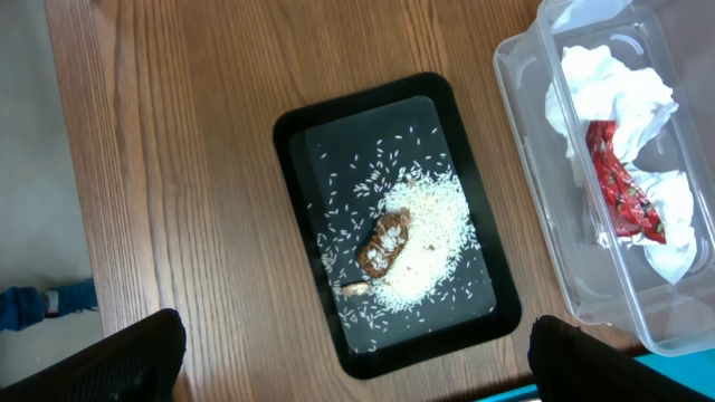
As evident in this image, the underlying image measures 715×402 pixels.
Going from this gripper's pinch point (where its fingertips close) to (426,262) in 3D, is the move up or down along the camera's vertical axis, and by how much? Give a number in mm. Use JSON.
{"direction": "down", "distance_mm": 30}

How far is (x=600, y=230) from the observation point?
0.367 metres

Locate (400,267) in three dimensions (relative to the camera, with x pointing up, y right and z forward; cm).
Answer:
(-6.8, 4.3, 38.1)

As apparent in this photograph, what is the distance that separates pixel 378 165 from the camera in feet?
1.296

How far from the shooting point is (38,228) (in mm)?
1196

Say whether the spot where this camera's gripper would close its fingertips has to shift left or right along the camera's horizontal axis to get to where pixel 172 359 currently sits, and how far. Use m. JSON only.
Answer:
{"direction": "left", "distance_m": 0.046}

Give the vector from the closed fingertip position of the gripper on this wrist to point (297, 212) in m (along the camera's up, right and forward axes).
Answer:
(0.023, -0.064, 0.288)

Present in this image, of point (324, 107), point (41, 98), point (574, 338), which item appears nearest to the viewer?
point (574, 338)

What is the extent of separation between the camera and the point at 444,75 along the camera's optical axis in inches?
15.97

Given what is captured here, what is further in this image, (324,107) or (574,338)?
(324,107)

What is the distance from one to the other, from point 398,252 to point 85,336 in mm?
1286

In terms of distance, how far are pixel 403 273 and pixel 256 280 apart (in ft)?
0.517

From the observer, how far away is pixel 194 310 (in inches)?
15.18

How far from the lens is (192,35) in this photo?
0.402 meters

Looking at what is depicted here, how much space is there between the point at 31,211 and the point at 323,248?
1.329m

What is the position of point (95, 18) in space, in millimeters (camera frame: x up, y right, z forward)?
(206, -295, 402)

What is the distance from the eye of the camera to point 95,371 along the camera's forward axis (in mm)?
64

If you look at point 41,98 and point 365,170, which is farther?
point 41,98

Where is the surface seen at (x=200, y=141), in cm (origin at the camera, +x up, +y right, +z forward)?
(6.7, -17.3, 39.5)

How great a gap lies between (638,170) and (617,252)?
0.145 m

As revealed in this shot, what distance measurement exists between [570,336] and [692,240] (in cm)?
42.2

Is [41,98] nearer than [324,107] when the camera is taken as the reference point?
No

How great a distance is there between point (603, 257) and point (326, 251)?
0.292 m

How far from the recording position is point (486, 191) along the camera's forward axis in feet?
1.304

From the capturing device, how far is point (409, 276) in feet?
1.258

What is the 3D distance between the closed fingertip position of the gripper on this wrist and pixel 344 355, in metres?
0.310

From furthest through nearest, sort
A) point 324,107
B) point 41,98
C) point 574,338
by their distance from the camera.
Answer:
point 41,98 → point 324,107 → point 574,338
